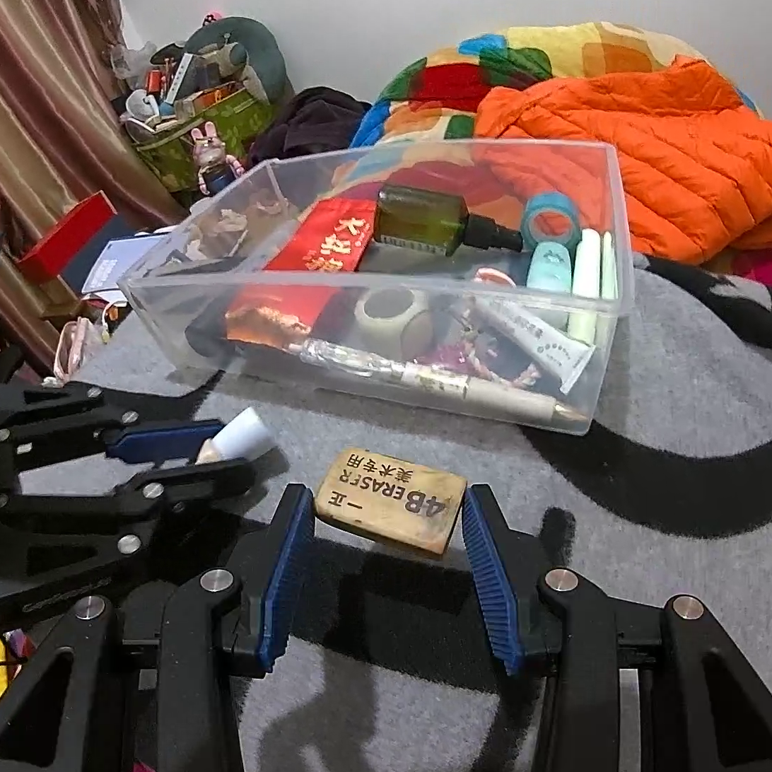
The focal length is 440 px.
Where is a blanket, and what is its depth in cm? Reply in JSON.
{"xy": [676, 452], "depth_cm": 15.2}
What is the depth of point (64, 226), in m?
0.85
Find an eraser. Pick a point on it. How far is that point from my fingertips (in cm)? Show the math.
Where the fingertips would meet: at (386, 510), depth ≈ 12.9 cm
Eraser: at (391, 501), depth ≈ 11.8 cm
Ahead = object depth − fingertip depth = 11.8 − 12.9 = -1.1 cm
Right of the fingertips ≈ 0.1 cm
Down from the fingertips ≈ -0.6 cm
Distance = √(ahead² + right² + down²) = √((-1.1)² + 0.1² + (-0.6)²) = 1.3 cm
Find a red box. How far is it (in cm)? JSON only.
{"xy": [333, 243], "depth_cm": 25.9}
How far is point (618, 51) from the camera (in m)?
0.53
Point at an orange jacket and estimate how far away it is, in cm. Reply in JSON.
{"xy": [662, 155], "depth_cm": 34.3}
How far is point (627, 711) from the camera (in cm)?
9.7
